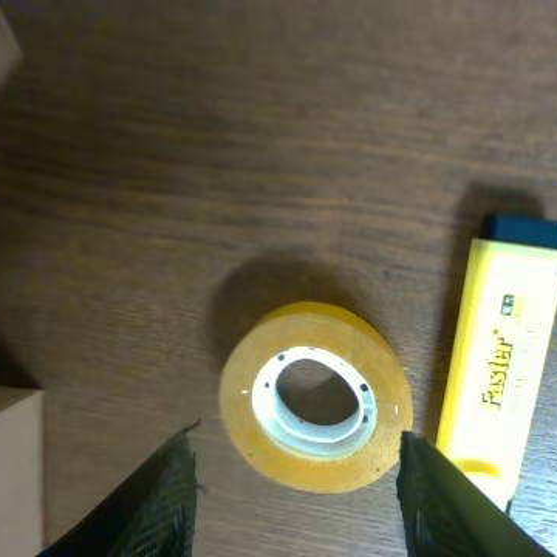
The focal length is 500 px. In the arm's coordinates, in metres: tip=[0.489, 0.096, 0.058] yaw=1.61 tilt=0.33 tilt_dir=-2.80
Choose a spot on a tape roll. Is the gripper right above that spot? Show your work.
Tape roll: pixel (324, 458)
Spot straight below the gripper: (322, 359)
Offset right in the picture ≈ 0.002 m
Offset up in the picture ≈ -0.026 m
Picture right, in the arm's axes = (cos(yaw), sin(yaw)) = (cos(1.61), sin(1.61)) = (-0.039, 0.999)
Picture up, in the arm's axes = (-sin(yaw), cos(yaw)) = (-0.999, -0.039)
Move = offset right * picture right + offset up * picture up = 0.002 * (-0.039, 0.999) + (-0.026) * (-0.999, -0.039) = (0.026, 0.003) m
Target = tip + move = (0.489, 0.096) + (0.026, 0.003) = (0.515, 0.099) m
Length of the move = sqrt(0.026^2 + 0.003^2) = 0.026 m
Lined up (within 0.02 m)? 0.026 >= 0.02, so no
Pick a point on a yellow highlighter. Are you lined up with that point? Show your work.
Yellow highlighter: pixel (515, 268)
Spot straight below the gripper: (322, 359)
Offset right in the picture ≈ 0.054 m
Offset up in the picture ≈ 0.033 m
Picture right, in the arm's axes = (cos(yaw), sin(yaw)) = (cos(1.61), sin(1.61)) = (-0.039, 0.999)
Picture up, in the arm's axes = (-sin(yaw), cos(yaw)) = (-0.999, -0.039)
Move = offset right * picture right + offset up * picture up = 0.054 * (-0.039, 0.999) + 0.033 * (-0.999, -0.039) = (-0.035, 0.053) m
Target = tip + move = (0.489, 0.096) + (-0.035, 0.053) = (0.454, 0.149) m
Length of the move = sqrt((-0.035)^2 + 0.053^2) = 0.064 m
Lined up (within 0.02 m)? 0.064 >= 0.02, so no
